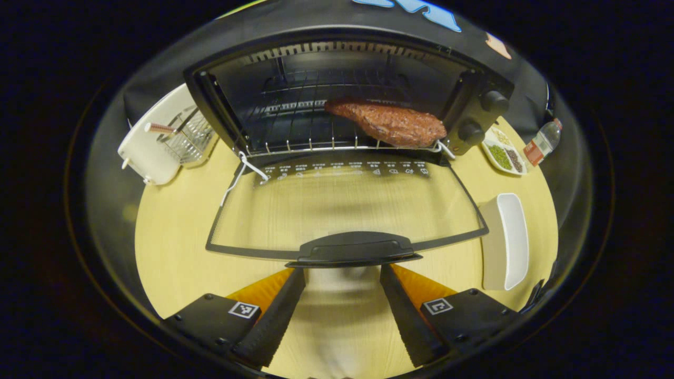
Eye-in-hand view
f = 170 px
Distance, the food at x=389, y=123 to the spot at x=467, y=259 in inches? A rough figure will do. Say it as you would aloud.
nine inches
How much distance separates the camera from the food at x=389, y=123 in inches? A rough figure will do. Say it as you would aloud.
six inches
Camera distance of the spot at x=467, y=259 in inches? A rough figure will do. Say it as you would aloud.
six inches
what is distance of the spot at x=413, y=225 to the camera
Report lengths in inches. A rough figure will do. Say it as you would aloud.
seven inches
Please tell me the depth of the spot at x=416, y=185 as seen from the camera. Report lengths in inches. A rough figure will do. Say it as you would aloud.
eight inches
